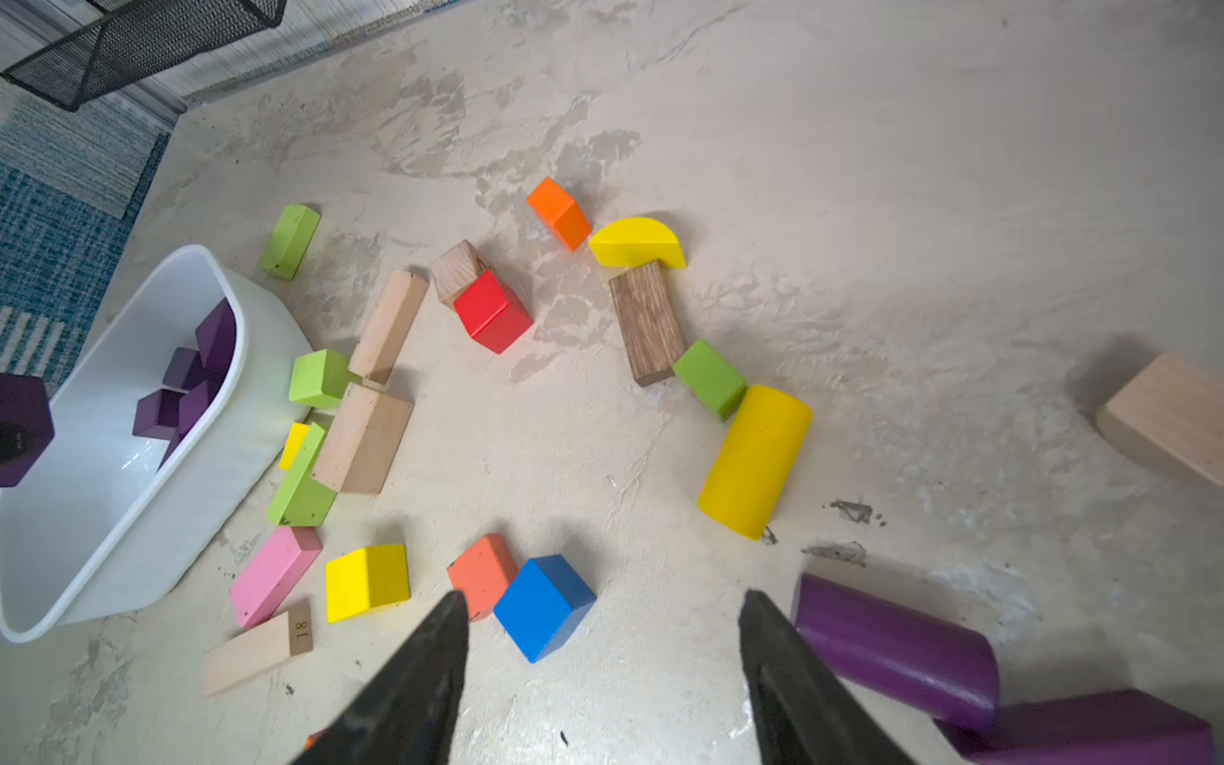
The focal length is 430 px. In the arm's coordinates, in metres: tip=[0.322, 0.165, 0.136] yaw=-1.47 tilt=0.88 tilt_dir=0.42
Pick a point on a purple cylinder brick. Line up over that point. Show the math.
Purple cylinder brick: at (894, 653)
Going straight down, the gripper lands at: (698, 586)
Error right in the image ≈ 0.072 m
Error up in the image ≈ -0.016 m
Image right, in the arm's axes = (cos(yaw), sin(yaw)) = (cos(-1.47), sin(-1.47)) = (0.101, -0.995)
Image up, in the arm's axes = (-sin(yaw), cos(yaw)) = (0.995, 0.101)
Move = error right · image right + error up · image up = 0.072 · (0.101, -0.995) + (-0.016) · (0.995, 0.101) = (-0.009, -0.073) m
Target = tip + move = (0.322, 0.165) + (-0.009, -0.073) = (0.313, 0.092) m
Length of the move = √((-0.009)² + (-0.073)²) = 0.074 m
Lined up already (within 0.02 m)? 0.074 ≥ 0.02, so no
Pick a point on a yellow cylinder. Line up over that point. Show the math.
Yellow cylinder: at (755, 460)
Going straight down, the gripper lands at: (698, 586)
Error right in the image ≈ 0.033 m
Error up in the image ≈ 0.048 m
Image right, in the arm's axes = (cos(yaw), sin(yaw)) = (cos(-1.47), sin(-1.47)) = (0.101, -0.995)
Image up, in the arm's axes = (-sin(yaw), cos(yaw)) = (0.995, 0.101)
Move = error right · image right + error up · image up = 0.033 · (0.101, -0.995) + 0.048 · (0.995, 0.101) = (0.051, -0.028) m
Target = tip + move = (0.322, 0.165) + (0.051, -0.028) = (0.373, 0.137) m
Length of the move = √(0.051² + (-0.028)²) = 0.058 m
Lined up already (within 0.02 m)? 0.058 ≥ 0.02, so no
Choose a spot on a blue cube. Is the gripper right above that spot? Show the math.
Blue cube: at (544, 606)
Going straight down, the gripper lands at: (698, 586)
Error right in the image ≈ -0.064 m
Error up in the image ≈ -0.009 m
Image right, in the arm's axes = (cos(yaw), sin(yaw)) = (cos(-1.47), sin(-1.47)) = (0.101, -0.995)
Image up, in the arm's axes = (-sin(yaw), cos(yaw)) = (0.995, 0.101)
Move = error right · image right + error up · image up = -0.064 · (0.101, -0.995) + (-0.009) · (0.995, 0.101) = (-0.015, 0.063) m
Target = tip + move = (0.322, 0.165) + (-0.015, 0.063) = (0.307, 0.228) m
Length of the move = √((-0.015)² + 0.063²) = 0.065 m
Lined up (within 0.02 m)? 0.065 ≥ 0.02, so no
